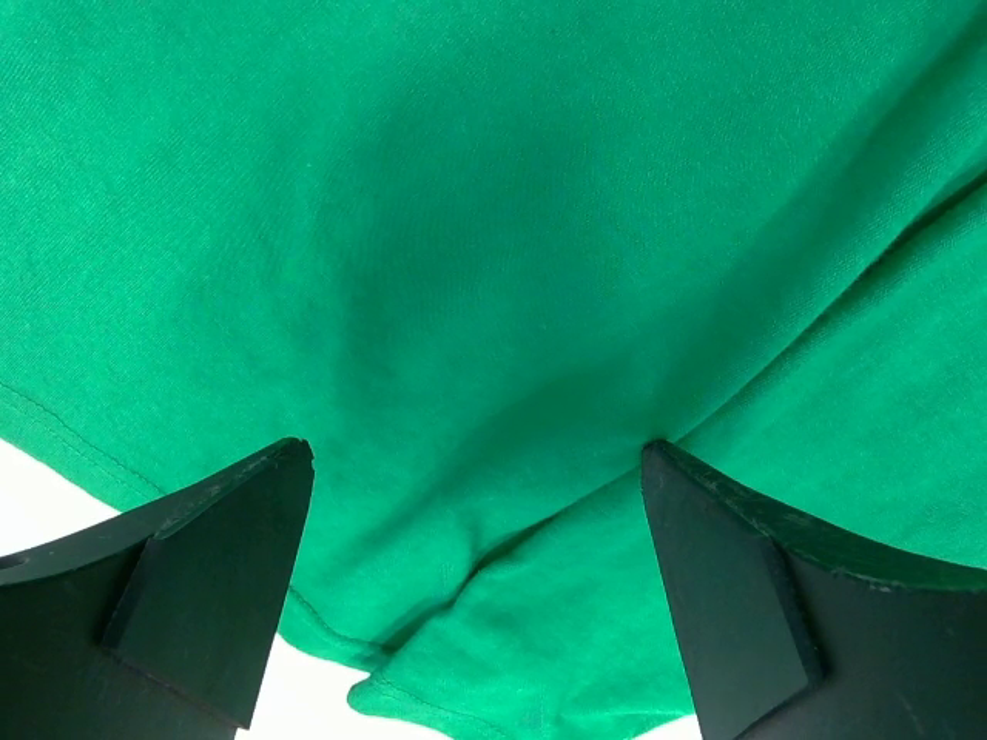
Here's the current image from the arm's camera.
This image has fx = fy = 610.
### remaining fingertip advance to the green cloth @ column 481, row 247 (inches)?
1.2 inches

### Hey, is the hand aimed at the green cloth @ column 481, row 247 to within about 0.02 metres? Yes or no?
No

